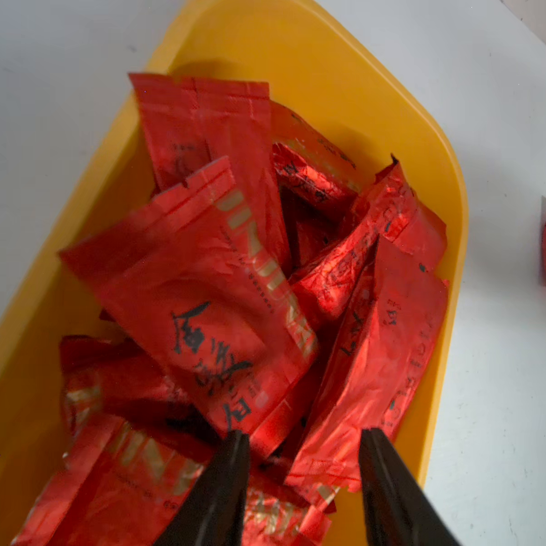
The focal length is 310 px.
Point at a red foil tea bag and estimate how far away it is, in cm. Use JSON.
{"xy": [180, 270], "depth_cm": 9.7}
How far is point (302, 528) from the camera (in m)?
0.120
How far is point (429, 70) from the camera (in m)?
0.277
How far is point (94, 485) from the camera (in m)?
0.101
